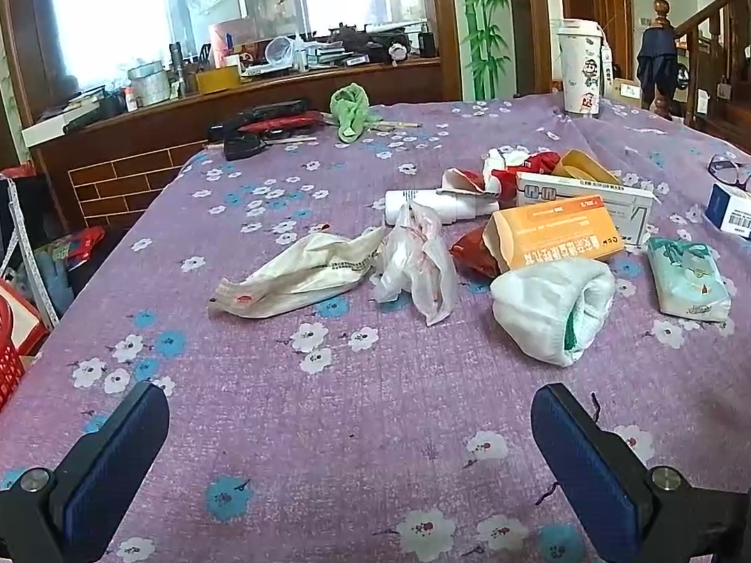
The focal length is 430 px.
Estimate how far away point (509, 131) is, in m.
0.612
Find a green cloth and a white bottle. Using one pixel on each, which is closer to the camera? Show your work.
Green cloth: pixel (347, 101), depth ≈ 71.6 cm
White bottle: pixel (451, 205), depth ≈ 35.4 cm
Depths: 35.4 < 71.6
Closer: white bottle
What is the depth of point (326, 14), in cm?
101.5
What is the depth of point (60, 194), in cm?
111.5
